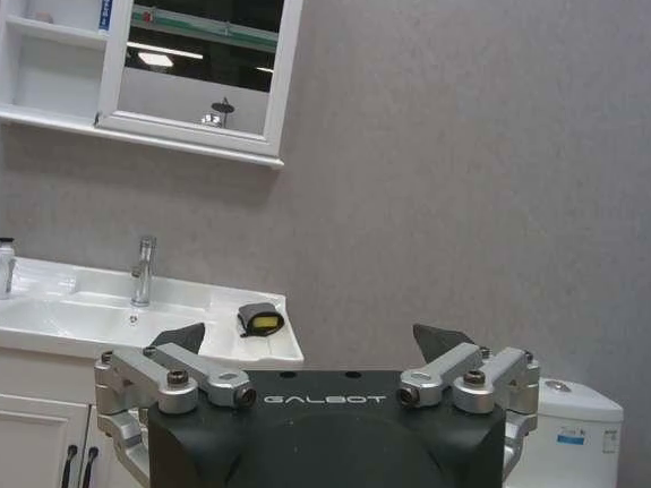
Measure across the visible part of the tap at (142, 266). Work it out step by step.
True span ≈ 20.1 cm
Endpoints: (138, 306), (146, 235)
Span in pixels = √((146 − 138)² + (306 − 235)²) = 71 px
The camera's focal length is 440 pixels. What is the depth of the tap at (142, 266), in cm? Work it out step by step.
Distance from the camera = focal length × true span / span in pixels = 440 × 20.1 / 71 = 124.6 cm
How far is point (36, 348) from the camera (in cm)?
81.5
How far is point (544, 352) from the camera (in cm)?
138.5
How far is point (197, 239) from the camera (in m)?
1.298
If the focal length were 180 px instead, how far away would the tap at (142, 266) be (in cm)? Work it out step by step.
Distance from the camera = focal length × true span / span in pixels = 180 × 20.1 / 71 = 51.0 cm
